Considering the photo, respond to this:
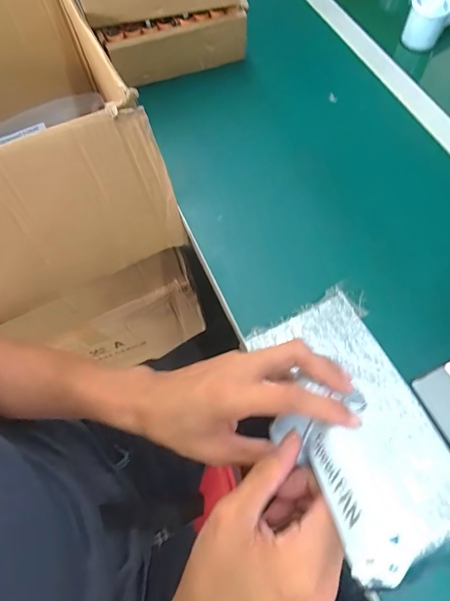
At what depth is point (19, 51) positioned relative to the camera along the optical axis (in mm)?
715

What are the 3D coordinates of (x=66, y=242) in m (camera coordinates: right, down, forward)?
(-0.182, -0.069, 0.462)

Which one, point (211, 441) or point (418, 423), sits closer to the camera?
point (211, 441)

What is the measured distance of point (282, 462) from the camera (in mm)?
264

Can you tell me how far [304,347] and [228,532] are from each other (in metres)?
0.124

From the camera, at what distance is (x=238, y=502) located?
25.7 centimetres

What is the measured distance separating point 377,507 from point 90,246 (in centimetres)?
40.0

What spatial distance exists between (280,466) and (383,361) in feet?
0.580

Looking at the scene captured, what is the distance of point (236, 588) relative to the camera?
0.234 metres

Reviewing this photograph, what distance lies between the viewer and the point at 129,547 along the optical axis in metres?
0.439

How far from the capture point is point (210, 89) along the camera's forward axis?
0.609 metres

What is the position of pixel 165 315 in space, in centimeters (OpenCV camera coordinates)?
(-13.3, 2.9, 91.7)

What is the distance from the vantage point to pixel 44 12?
0.639m

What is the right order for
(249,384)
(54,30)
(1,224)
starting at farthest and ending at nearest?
(54,30)
(1,224)
(249,384)

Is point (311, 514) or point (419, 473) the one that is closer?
point (311, 514)

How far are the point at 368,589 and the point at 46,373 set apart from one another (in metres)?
0.318

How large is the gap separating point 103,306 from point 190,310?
19.8 cm

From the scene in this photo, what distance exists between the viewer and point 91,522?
16.77 inches

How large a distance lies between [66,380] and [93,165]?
0.219 m

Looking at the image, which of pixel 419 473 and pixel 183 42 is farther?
pixel 183 42

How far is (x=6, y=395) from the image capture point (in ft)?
1.220

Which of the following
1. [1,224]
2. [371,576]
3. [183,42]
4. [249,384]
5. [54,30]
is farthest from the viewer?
[54,30]

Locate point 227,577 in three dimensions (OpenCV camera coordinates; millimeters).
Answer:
(2, 158, 239)
